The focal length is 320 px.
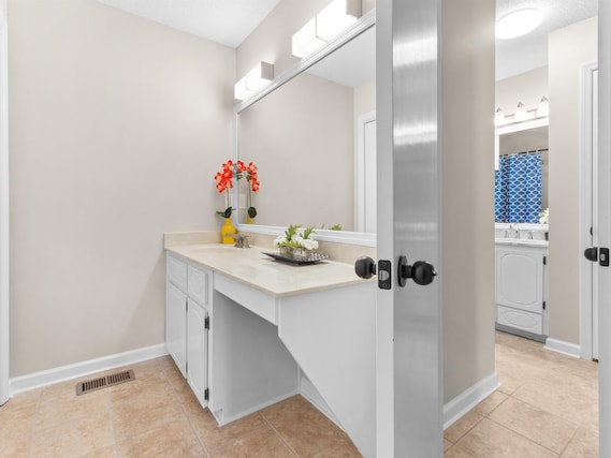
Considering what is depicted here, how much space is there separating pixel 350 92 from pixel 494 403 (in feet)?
5.10

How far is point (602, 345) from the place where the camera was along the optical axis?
2.36 feet

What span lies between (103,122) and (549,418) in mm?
2811

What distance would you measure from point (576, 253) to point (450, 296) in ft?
1.72

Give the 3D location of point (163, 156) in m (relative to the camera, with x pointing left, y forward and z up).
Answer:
(1.05, 2.36, 0.54)

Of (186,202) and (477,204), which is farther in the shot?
(186,202)

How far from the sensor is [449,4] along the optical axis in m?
1.31

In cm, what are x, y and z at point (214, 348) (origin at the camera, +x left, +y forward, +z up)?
(44, 152, -57)

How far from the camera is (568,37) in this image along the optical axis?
1347 mm

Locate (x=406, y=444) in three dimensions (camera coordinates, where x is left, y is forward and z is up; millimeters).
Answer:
(-220, 682, -469)

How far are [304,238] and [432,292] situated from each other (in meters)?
1.03

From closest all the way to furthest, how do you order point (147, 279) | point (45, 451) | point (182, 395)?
point (45, 451) < point (182, 395) < point (147, 279)

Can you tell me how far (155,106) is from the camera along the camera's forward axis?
7.65 feet

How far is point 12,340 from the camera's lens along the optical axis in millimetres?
1899

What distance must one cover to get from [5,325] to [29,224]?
58 cm

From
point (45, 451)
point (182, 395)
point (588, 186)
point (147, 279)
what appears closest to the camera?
point (588, 186)

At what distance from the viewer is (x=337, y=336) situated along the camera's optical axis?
1223mm

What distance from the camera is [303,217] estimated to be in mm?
1965

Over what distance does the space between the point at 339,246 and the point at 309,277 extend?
0.43m

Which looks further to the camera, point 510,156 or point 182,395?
point 182,395

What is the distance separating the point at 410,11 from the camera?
2.26 ft

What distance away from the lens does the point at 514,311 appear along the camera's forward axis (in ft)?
5.29

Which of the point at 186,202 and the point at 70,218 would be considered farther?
the point at 186,202
